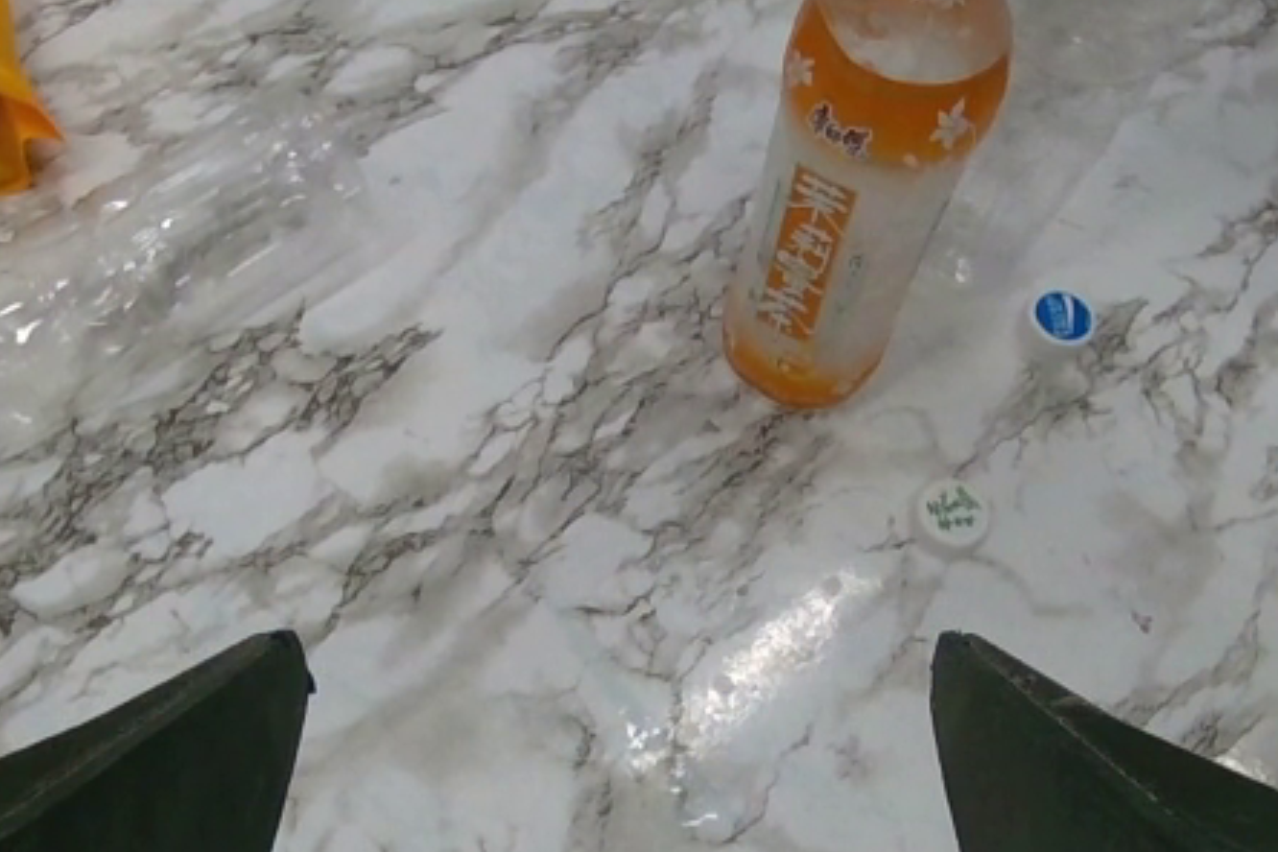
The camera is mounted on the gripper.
**Question:** If I push the white cap seen at <951, 513> from its left side, will it move toward the centre or away from the centre of the photo?
**Answer:** away from the centre

**Question:** A robot ignoring depth compares the image sizes of the white cap seen at <951, 513> and the orange bottle seen at <899, 47>. Would it underestimate or overestimate the true size of the white cap seen at <951, 513> relative to the orange bottle seen at <899, 47>?
**Answer:** underestimate

**Question:** If both were the same real size, which would look bigger in the photo: the white cap seen at <951, 513> or the orange bottle seen at <899, 47>?
**Answer:** the orange bottle

